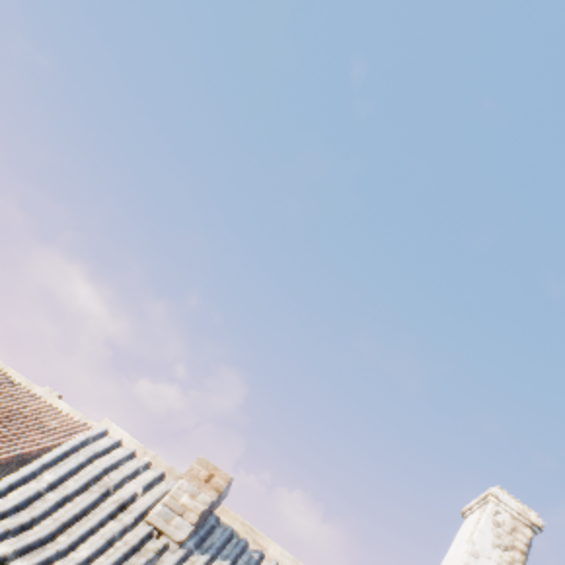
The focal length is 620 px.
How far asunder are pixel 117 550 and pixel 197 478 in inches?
55.8

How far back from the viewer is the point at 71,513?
269 inches

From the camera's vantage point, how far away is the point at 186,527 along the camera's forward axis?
7430 mm

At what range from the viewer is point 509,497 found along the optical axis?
8605 mm

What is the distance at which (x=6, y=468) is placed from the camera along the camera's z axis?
1467 cm

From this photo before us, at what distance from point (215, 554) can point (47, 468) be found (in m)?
2.23

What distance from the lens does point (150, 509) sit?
7.68 meters

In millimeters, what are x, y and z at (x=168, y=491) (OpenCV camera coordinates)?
(-1464, 2819, 8195)

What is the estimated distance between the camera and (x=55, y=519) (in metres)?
6.68

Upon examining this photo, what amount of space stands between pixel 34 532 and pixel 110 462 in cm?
175

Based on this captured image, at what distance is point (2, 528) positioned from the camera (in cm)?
607

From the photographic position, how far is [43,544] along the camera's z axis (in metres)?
6.25

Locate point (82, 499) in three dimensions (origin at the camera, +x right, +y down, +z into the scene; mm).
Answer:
(-2244, 2538, 7204)

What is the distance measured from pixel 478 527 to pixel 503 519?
482 mm

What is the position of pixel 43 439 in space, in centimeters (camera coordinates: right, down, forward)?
(-575, 397, 1568)

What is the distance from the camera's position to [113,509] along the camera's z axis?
7.27 metres
